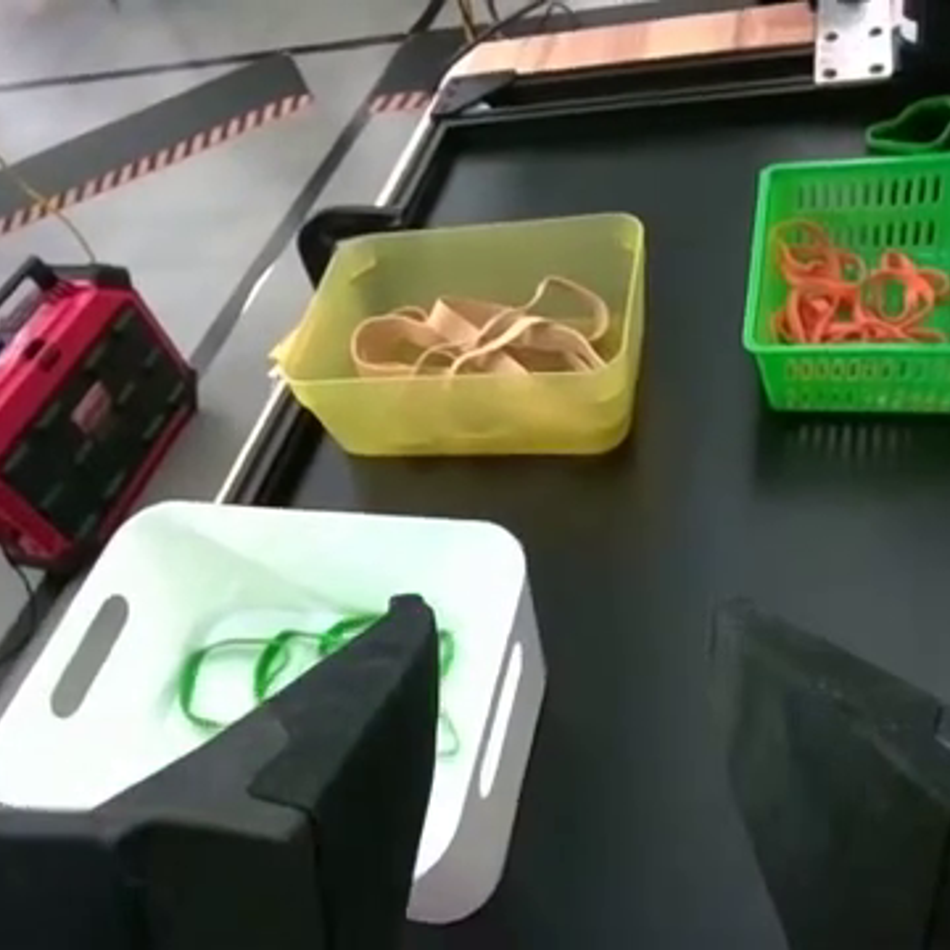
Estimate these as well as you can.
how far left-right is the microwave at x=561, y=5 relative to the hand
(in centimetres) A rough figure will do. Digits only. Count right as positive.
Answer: not in this picture
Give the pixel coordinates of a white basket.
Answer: x=178, y=713
